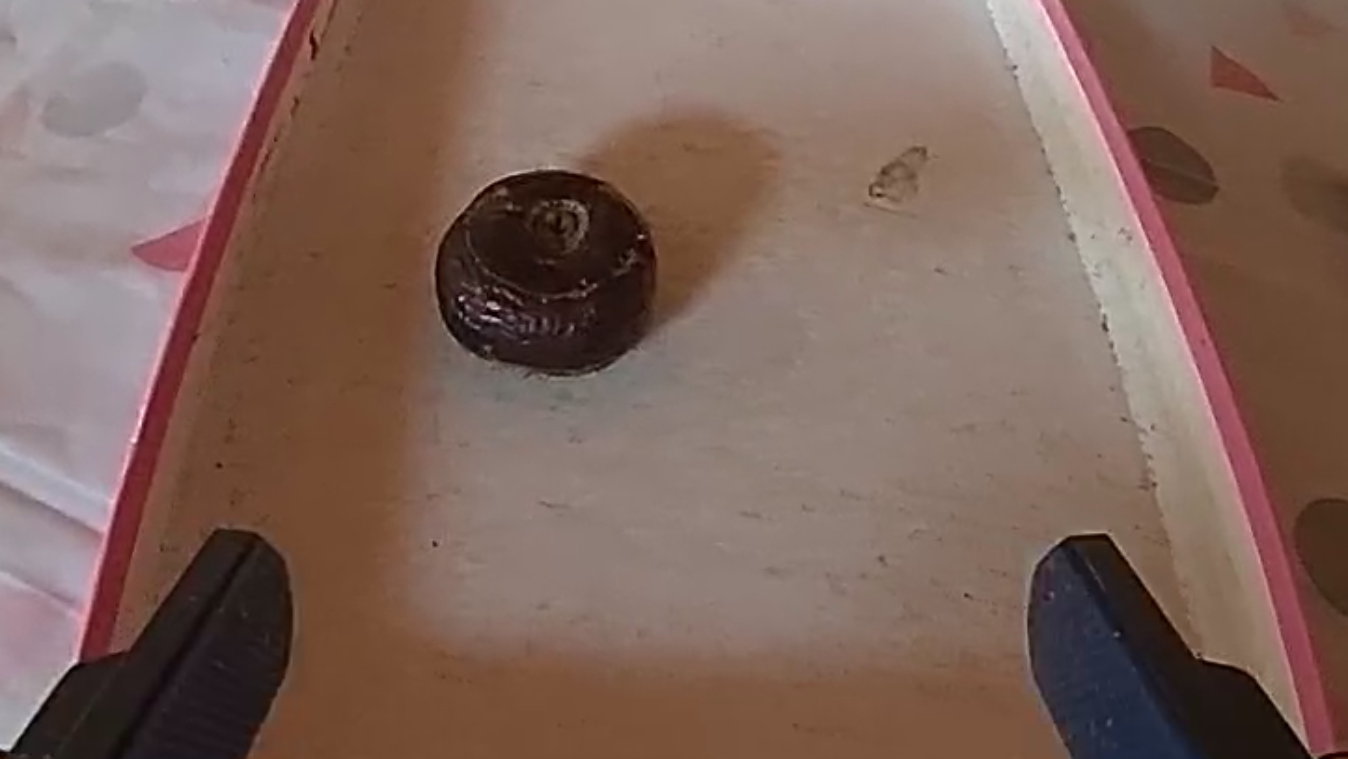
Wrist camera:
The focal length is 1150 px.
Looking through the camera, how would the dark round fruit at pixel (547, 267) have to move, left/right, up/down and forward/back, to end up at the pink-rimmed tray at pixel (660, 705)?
Right by 2.1 cm, down by 7.0 cm, back by 3.4 cm.
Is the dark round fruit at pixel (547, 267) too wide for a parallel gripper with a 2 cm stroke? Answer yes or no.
Yes.
